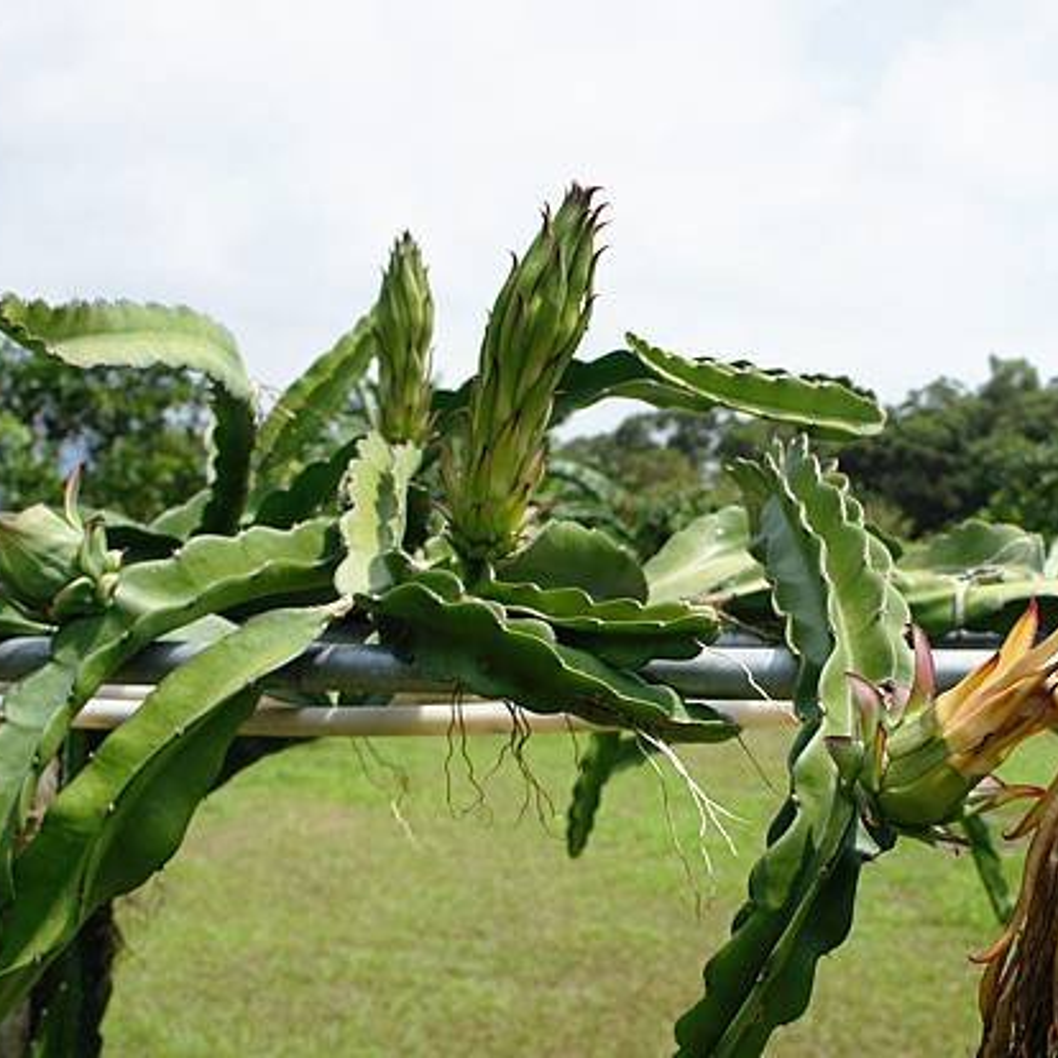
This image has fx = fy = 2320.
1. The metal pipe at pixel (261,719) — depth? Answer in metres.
1.57 metres
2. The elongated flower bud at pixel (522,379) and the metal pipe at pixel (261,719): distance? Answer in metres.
0.29 metres
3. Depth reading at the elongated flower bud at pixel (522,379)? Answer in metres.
1.52 metres
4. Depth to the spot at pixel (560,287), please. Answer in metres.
1.50 metres
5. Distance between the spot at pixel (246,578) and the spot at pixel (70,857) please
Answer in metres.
0.22 metres
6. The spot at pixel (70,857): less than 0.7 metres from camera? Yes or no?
no
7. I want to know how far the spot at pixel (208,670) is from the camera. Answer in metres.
1.44 metres
